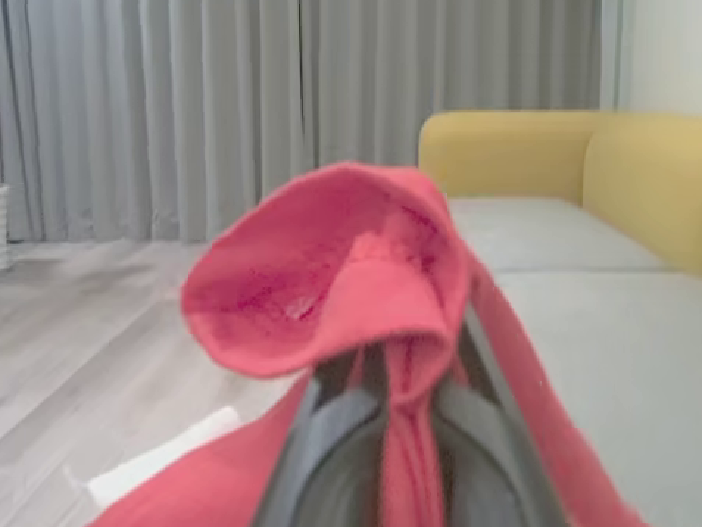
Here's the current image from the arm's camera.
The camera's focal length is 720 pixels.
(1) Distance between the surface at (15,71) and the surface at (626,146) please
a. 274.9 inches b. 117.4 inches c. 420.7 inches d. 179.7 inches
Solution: b
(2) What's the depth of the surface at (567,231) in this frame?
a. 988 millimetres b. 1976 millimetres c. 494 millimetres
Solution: b
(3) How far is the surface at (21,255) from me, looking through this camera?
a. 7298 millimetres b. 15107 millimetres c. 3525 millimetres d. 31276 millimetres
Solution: c
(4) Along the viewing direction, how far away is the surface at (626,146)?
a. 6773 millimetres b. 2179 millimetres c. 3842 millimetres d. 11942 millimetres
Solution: b
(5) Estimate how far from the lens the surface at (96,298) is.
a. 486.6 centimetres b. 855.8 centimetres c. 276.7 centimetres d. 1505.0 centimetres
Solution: c
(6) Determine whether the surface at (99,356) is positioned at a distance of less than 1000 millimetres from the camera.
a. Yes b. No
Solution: b
